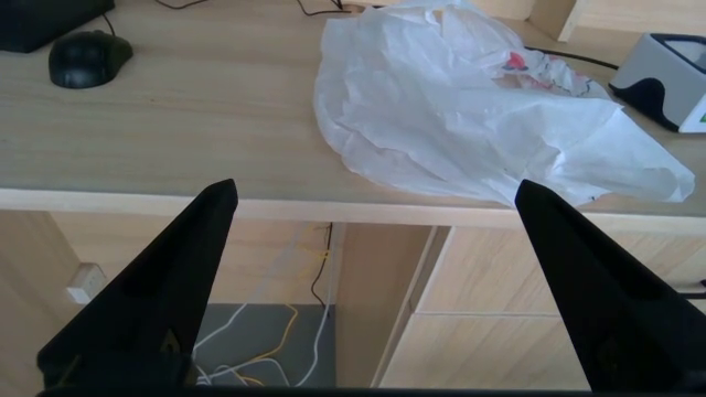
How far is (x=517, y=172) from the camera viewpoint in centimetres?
24.5

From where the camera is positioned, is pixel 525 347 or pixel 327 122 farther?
pixel 525 347

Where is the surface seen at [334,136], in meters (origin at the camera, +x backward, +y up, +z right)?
(-0.306, 0.058, -0.017)

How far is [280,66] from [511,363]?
0.49m

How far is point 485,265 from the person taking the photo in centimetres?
34.2

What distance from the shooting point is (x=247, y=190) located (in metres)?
0.27

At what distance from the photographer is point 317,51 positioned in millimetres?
454

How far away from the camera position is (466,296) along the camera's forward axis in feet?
1.24

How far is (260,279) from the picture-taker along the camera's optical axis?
3.760 ft

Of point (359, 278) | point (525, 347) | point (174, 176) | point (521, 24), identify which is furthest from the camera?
point (359, 278)

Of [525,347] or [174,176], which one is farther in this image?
[525,347]

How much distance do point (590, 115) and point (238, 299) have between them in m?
1.20

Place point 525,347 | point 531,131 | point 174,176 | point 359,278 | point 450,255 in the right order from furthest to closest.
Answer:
1. point 359,278
2. point 525,347
3. point 450,255
4. point 174,176
5. point 531,131

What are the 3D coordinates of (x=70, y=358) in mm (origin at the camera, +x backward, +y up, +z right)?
(-63, -27, -51)

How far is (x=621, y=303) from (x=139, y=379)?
98mm

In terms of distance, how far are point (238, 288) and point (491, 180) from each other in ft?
3.51

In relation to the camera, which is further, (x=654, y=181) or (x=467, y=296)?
(x=467, y=296)

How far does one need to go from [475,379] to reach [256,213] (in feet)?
1.44

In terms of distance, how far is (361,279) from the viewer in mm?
696

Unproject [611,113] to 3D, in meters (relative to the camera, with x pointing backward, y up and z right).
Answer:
(-0.208, 0.053, 0.149)

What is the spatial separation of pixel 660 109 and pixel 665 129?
0.085ft

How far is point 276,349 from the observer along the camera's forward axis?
1.14m

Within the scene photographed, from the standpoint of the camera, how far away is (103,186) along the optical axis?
0.26m
